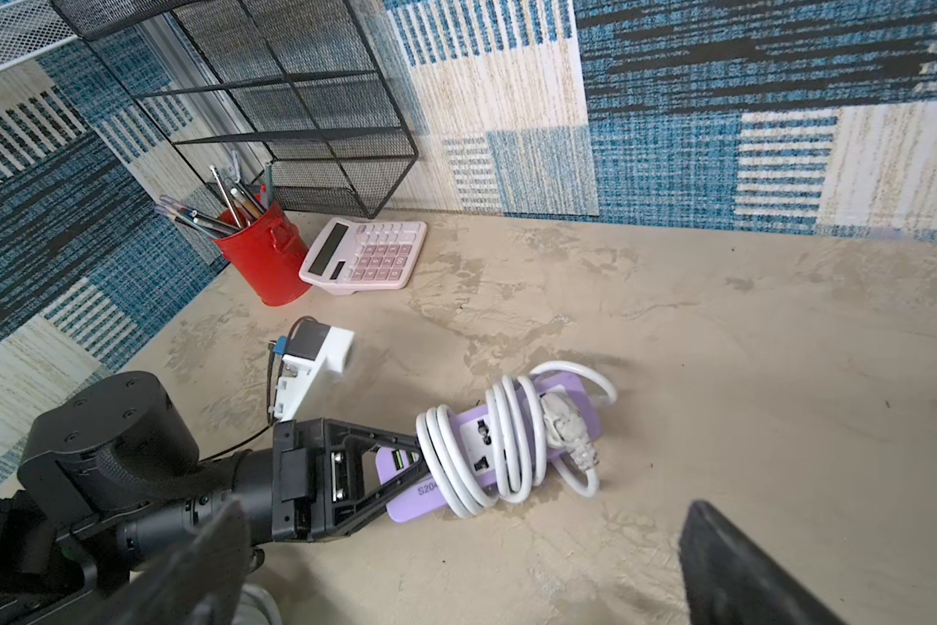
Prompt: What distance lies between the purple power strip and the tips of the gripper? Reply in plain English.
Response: It measures 8.9 inches.

